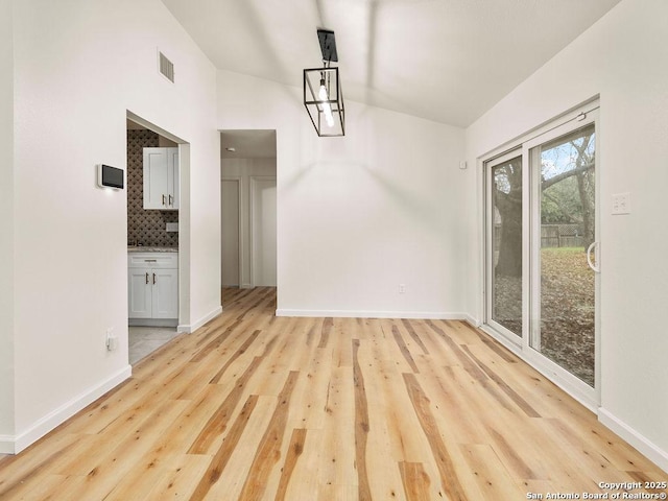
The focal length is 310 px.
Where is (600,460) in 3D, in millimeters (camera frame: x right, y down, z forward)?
(1354, 1068, 1598)

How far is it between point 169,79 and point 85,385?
2.85 m

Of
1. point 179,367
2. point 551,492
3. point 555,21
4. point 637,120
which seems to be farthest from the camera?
point 179,367

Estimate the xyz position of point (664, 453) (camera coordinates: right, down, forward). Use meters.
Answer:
(1.61, 0.99, 1.54)

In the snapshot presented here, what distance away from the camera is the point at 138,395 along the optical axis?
2277 mm

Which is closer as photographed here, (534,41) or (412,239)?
(534,41)

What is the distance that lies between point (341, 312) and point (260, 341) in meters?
1.33

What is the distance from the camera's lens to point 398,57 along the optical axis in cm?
295

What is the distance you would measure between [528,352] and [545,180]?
1.54 meters

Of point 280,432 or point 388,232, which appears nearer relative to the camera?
point 280,432

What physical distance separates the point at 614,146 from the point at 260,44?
333cm

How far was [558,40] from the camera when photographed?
217 centimetres

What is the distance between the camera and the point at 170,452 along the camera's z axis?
1.66 metres

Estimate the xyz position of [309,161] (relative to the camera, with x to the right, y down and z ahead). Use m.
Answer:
(-0.34, -1.22, 4.31)

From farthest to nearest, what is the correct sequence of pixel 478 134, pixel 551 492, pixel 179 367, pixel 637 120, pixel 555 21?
pixel 478 134, pixel 179 367, pixel 555 21, pixel 637 120, pixel 551 492

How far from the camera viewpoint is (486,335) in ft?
11.8

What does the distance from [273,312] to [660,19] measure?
14.5 feet

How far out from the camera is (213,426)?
6.17ft

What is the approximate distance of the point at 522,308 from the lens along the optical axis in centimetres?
300

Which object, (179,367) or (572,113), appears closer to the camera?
(572,113)

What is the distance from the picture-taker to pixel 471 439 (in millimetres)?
1767

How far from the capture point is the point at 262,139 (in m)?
4.88

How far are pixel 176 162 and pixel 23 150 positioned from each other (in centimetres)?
228
